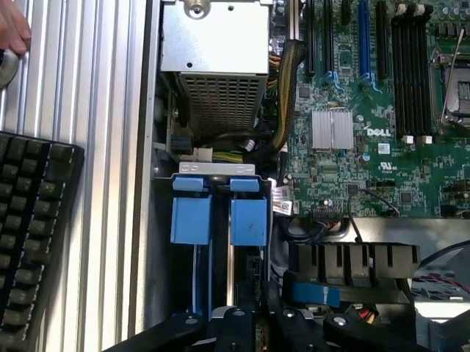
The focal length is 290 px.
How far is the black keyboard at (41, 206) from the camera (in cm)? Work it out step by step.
Real span ≈ 18.3 cm
Opposite edges: (41, 140), (41, 317)
Apparent span = 317 - 140 = 177 px
Distance = focal length · real span / apparent span = 290 · 18.3 / 177 = 30.0 cm
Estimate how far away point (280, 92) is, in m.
0.236
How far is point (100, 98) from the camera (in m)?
0.337
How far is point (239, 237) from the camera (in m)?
0.163
